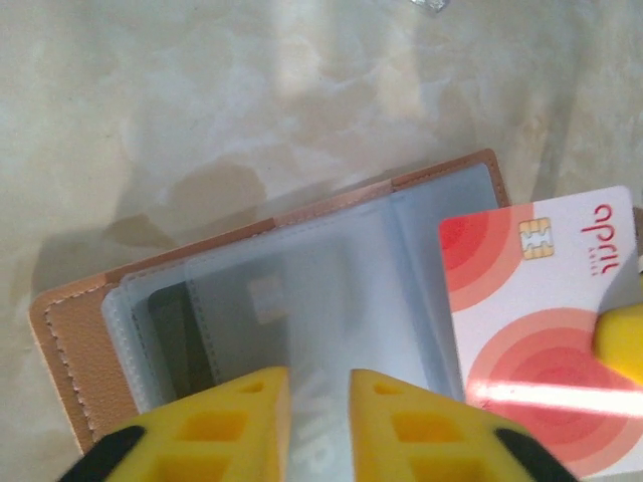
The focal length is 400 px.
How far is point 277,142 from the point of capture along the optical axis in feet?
0.364

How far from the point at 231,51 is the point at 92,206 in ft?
0.177

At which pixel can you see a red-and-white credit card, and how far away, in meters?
(531,300), 0.114 meters

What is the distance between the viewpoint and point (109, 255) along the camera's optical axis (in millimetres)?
88

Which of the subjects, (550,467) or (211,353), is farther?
(211,353)

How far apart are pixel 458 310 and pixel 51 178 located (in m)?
0.108

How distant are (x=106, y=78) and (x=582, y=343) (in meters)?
0.144

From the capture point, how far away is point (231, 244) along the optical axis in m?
0.101

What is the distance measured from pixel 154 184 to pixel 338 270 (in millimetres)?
55

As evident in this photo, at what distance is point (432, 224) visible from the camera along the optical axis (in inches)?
5.35

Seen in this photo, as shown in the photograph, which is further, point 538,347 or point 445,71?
point 445,71

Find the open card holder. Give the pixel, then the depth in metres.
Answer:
[74, 331], 0.083 metres

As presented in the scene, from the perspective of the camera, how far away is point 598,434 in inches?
4.53

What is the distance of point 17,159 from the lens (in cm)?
8.0

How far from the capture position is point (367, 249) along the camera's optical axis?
0.121m

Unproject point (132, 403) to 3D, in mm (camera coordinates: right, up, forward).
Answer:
(-41, -36, 88)

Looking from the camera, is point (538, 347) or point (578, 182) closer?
point (538, 347)

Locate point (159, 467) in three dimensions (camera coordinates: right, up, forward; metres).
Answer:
(-0.023, -0.033, 0.058)

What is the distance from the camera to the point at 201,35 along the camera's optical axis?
0.101 m
